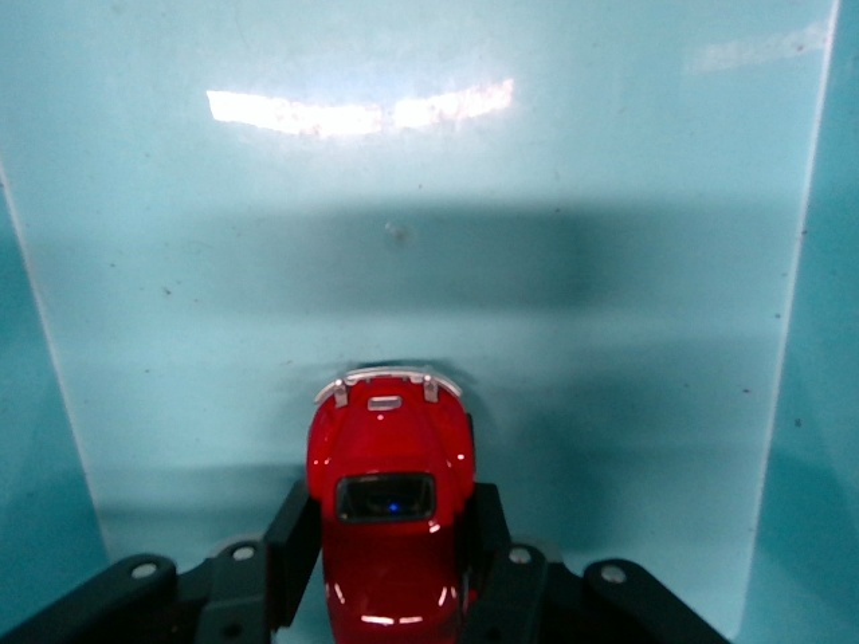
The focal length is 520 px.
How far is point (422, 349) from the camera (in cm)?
15.6
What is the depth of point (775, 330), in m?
0.15
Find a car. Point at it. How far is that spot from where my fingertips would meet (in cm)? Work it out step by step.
Where the fingertips would meet: at (398, 513), depth ≈ 16.4 cm
Car: at (392, 436), depth ≈ 13.4 cm
Forward = object depth - fingertip depth = 13.4 - 16.4 = -3.0 cm
Right of the fingertips ≈ 0.0 cm
Down from the fingertips ≈ -3.1 cm
Straight-line distance = √(forward² + right² + down²) = √((-3.0)² + 0.0² + (-3.1)²) = 4.3 cm
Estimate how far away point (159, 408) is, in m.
0.16
